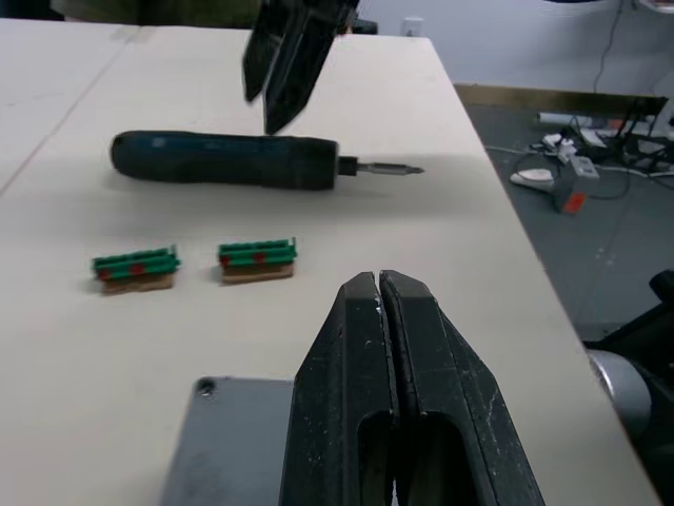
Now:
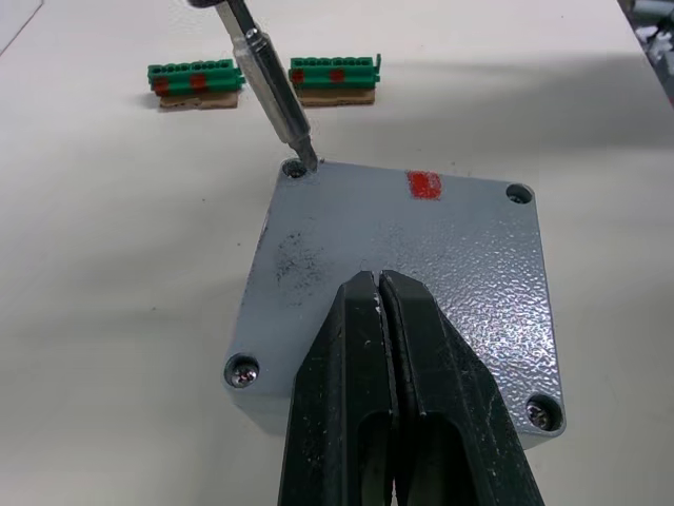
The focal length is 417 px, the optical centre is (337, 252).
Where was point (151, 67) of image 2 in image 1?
[94, 260]
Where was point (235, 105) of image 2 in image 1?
[170, 286]
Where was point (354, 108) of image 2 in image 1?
[274, 281]
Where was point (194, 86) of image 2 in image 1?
[133, 274]
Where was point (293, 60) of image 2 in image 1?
[220, 247]
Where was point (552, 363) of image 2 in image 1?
out of view
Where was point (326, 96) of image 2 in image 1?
[250, 273]
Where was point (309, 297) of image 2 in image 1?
out of view
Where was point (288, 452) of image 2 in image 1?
on the gripper
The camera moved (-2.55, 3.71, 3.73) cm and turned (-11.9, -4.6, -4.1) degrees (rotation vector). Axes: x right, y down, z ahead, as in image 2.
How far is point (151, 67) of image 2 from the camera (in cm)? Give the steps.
Match in image 1: (94, 260)
Lens distortion: small
Without the rotation = (94, 260) rotated by (11.9, 4.6, 4.1) degrees = (135, 158)
Disparity in y = 158 - 67 = 91 px
Pixels from centre = 158 - 252 = -94 px
Depth = (focal length * move down - pixels from centre * move ahead) / disparity = (417 * 3.71 - (-94) * 3.73) / 91 = (1547.07 - (-350.62)) / 91 = 1897.69 / 91 = 20.9 cm
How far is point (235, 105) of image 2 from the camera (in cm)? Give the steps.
Match in image 1: (170, 286)
Lens distortion: small
Without the rotation = (170, 286) rotated by (11.9, 4.6, 4.1) degrees = (208, 189)
Disparity in y = 189 - 105 = 84 px
Pixels from centre = 189 - 252 = -63 px
Depth = (focal length * move down - pixels from centre * move ahead) / disparity = (417 * 3.71 - (-63) * 3.73) / 84 = (1547.07 - (-234.99)) / 84 = 1782.06 / 84 = 21.2 cm
